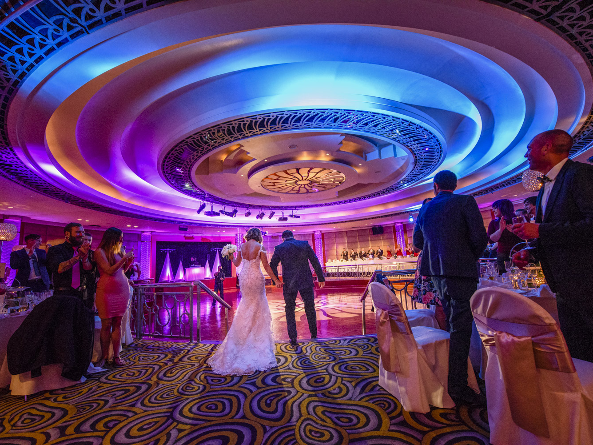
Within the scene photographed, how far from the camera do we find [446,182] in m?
2.21

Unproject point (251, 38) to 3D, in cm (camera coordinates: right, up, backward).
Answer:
(-52, 217, -328)

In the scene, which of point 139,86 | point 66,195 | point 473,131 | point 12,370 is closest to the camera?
point 12,370

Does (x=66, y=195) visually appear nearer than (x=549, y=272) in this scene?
No

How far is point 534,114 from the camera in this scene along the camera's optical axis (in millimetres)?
4684

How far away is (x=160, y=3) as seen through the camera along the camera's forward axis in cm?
250

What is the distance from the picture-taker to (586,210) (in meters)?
1.36

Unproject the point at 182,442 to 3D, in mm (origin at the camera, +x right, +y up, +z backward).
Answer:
(-711, -1375, -1749)

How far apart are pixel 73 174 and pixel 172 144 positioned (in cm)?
349

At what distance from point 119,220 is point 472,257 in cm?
1296

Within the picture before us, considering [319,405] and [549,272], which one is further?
[319,405]

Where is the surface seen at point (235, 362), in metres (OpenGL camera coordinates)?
(-0.64, -1.49, -2.96)

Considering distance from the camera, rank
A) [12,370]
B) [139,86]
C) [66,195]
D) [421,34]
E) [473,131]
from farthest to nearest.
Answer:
[66,195]
[473,131]
[139,86]
[421,34]
[12,370]

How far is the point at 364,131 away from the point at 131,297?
17.1ft

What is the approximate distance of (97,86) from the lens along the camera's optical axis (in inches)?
155

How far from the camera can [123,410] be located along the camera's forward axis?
2230 millimetres

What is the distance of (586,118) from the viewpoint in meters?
4.40

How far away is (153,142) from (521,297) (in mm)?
6403

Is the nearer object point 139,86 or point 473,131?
point 139,86

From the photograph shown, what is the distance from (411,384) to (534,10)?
350 centimetres

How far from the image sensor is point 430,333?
2.12 m

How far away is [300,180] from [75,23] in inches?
254

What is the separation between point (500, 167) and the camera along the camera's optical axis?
7406 millimetres
